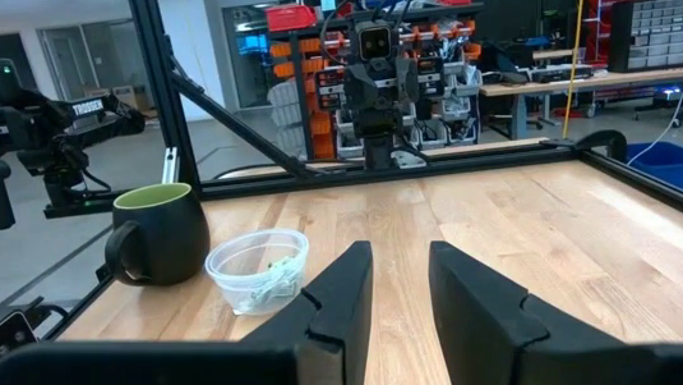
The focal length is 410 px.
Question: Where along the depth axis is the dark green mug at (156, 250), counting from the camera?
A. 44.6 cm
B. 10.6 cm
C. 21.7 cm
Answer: A

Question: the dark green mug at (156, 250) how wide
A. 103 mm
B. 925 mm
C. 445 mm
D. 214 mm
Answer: A

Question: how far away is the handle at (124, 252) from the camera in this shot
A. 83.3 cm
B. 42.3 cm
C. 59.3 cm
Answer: B

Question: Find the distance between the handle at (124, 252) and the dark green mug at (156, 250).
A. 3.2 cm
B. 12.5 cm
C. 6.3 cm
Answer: A

